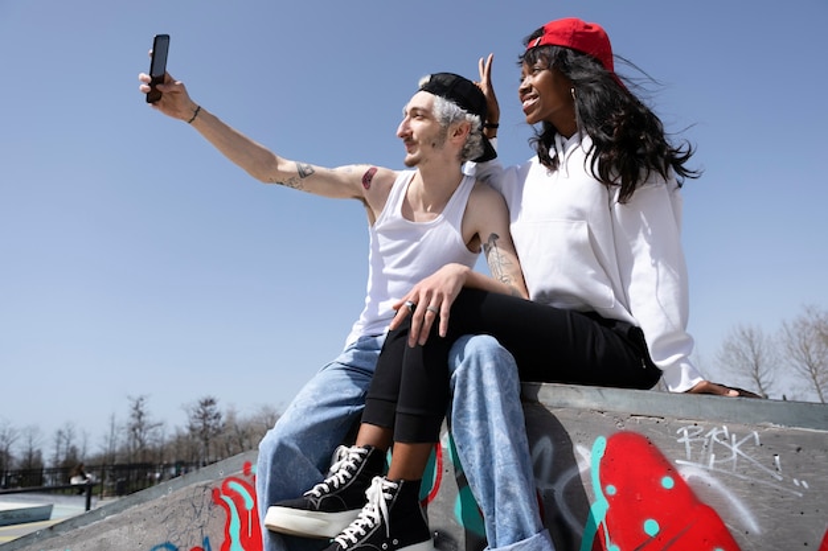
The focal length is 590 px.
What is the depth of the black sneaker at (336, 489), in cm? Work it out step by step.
Edge pixels: (287, 535), (384, 452)
Real size across the view ≈ 41.0 cm
Size in the image = √((384 − 287)² + (535 − 452)²) = 128 px
Distance = focal length × real size / size in the image = 590 × 41.0 / 128 = 189.0 cm
